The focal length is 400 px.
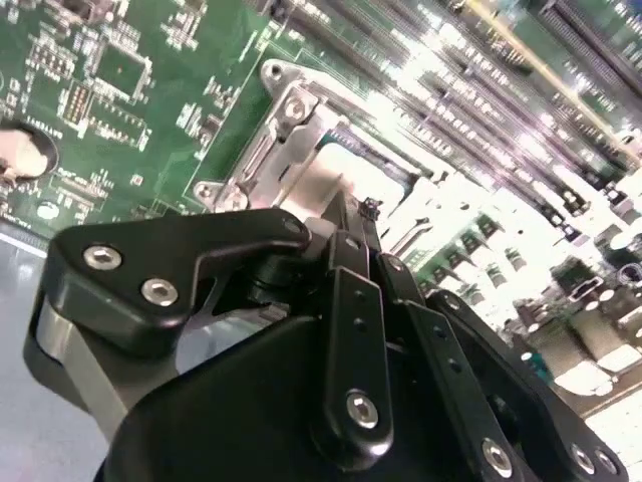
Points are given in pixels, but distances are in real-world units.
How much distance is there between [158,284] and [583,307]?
8.42 inches

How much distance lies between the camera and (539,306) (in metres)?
0.20

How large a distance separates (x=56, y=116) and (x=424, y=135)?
139 mm

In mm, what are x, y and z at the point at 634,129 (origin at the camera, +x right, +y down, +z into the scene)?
(121, -42, 151)

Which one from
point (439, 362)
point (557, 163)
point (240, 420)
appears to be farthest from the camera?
point (557, 163)

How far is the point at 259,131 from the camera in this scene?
0.15 meters

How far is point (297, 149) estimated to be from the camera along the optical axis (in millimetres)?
148

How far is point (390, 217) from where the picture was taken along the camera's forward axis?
6.51 inches

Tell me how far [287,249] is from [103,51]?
9.9cm

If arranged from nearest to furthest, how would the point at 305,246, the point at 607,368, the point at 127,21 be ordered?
the point at 305,246 → the point at 127,21 → the point at 607,368

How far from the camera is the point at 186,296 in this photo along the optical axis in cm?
7.3

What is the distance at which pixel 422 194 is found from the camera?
0.16m

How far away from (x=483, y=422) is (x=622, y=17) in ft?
0.46

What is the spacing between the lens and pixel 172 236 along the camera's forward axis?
85mm

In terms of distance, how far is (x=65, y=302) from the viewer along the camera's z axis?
2.66 inches

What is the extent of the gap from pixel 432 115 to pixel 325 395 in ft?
0.38

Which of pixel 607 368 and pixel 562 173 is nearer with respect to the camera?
pixel 562 173

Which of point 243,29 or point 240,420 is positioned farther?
point 243,29

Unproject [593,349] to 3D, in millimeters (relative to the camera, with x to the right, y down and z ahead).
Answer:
(132, 54, 190)

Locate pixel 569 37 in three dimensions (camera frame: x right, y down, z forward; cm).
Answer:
(8.1, -6.5, 12.8)

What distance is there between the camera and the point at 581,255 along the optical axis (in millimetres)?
186

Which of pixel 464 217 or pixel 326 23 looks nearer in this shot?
pixel 326 23

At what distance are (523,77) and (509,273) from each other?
9.0cm
